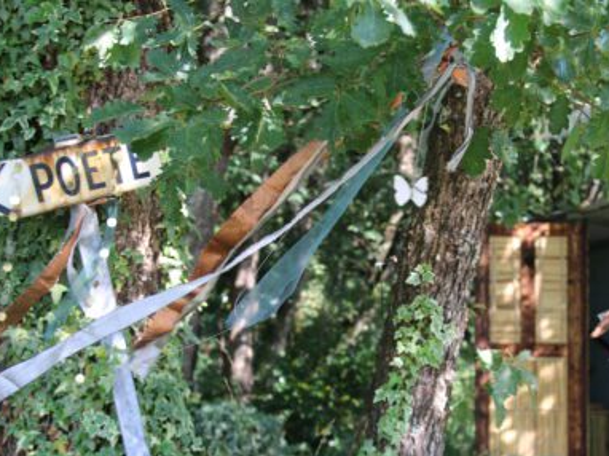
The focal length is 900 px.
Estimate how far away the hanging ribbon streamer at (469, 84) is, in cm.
256.8
